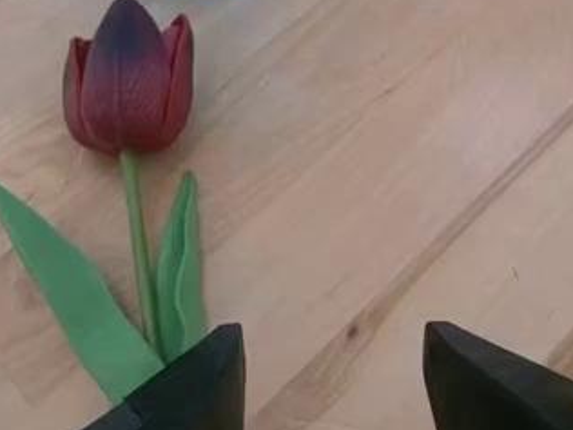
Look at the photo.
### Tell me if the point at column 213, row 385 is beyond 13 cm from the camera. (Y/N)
N

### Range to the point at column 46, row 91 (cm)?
21.4 cm

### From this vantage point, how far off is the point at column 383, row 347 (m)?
0.173 m

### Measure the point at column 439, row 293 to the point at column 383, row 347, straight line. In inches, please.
1.0 in

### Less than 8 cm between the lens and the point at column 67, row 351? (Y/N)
N

